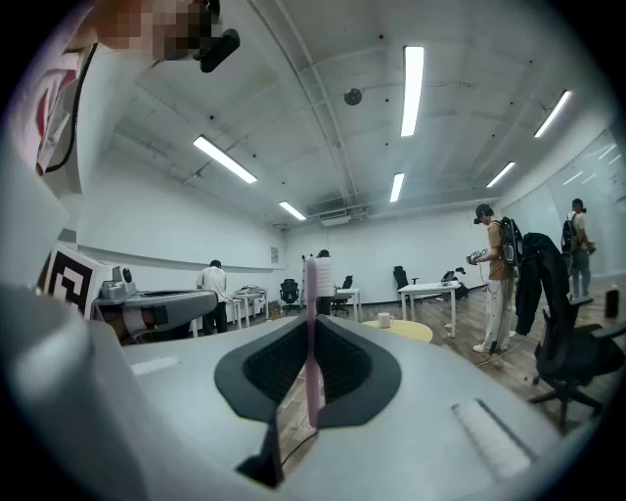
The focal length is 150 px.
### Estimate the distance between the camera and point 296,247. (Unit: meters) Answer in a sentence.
That's 5.51 meters.

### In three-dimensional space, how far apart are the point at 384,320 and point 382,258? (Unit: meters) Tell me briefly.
Approximately 3.79 meters.

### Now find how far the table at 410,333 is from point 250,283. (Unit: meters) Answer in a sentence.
It's about 3.92 meters.

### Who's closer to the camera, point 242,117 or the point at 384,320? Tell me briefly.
The point at 384,320, by the look of it.

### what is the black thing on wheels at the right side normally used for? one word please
sitting

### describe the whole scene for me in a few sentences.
a gripper with dark jaws is holding a thin pinkish object upright in the foreground. behind it is a white room with long ceiling lights, white tables, black office chairs and a wood-look floor. a few people are standing around, some wearing backpacks and headsets.

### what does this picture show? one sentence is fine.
it's a fisheye view from a gripper pinching a slim pinkish item, with people, desks and chairs in a bright white room behind it.

